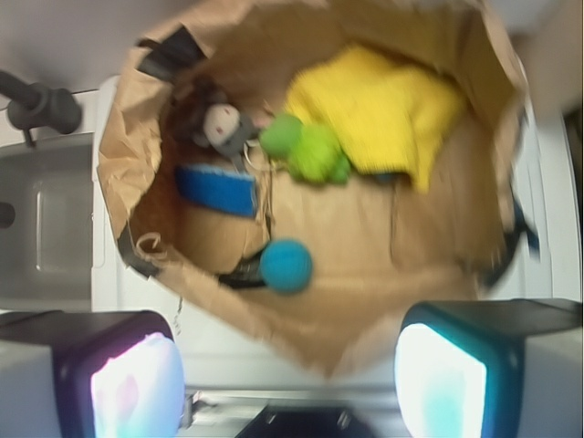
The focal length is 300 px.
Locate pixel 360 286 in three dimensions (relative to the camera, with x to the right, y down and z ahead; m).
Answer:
(0.068, 0.051, 0.243)

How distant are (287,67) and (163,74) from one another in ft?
0.407

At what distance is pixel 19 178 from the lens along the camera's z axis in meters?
0.355

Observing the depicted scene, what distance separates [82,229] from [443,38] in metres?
0.420

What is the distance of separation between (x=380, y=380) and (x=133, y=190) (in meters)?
0.235

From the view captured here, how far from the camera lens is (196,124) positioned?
9.58 inches

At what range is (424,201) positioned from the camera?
0.805ft

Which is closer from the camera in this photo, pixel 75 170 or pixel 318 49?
pixel 318 49

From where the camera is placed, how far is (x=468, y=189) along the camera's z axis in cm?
23.3

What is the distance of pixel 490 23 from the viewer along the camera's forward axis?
0.469 feet

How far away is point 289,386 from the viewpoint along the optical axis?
25.2cm

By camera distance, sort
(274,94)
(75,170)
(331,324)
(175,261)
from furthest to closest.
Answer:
(75,170) → (274,94) → (331,324) → (175,261)

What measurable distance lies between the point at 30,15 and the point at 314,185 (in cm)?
27.3

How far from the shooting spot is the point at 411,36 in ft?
0.653

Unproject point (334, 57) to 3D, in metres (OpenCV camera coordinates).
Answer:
(0.048, -0.139, 0.247)

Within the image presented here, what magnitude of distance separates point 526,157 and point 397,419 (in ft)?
0.812

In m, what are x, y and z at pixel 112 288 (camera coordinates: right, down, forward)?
(-0.153, 0.061, 0.273)

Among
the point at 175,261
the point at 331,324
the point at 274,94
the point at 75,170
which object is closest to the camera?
the point at 175,261

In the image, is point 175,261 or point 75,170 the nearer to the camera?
point 175,261

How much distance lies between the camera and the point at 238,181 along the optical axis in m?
0.236

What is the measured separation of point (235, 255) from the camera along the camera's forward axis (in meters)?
0.251

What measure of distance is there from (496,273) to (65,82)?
40.2 cm

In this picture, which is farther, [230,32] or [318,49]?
[318,49]
